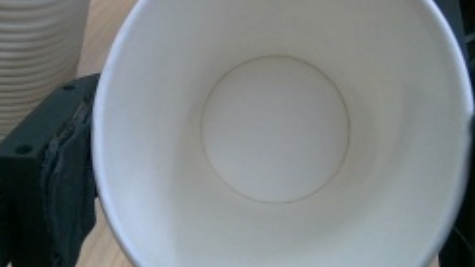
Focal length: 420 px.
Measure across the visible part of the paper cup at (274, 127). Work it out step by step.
True size ≈ 7.3 cm
Edges: (95, 127), (468, 127)
Size in pixels = 468 − 95 = 373 px
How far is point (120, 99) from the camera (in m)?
0.09
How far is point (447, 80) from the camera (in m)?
0.08
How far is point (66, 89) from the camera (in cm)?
9.0
